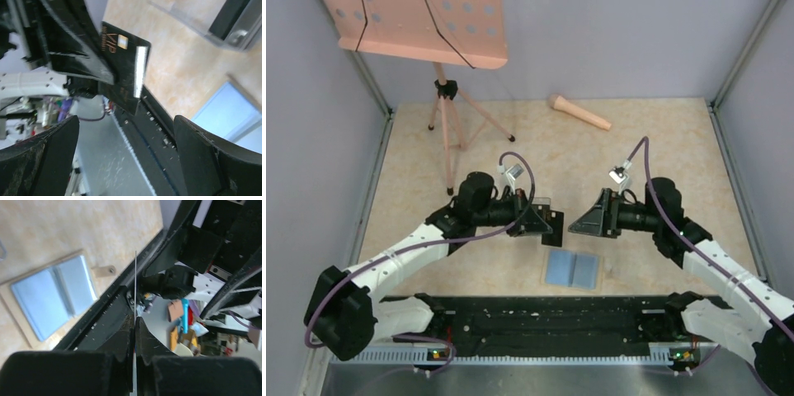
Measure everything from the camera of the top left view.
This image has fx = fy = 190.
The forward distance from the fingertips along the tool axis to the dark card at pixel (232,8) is 162 mm.
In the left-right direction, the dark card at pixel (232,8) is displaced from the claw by 137 mm to the right.
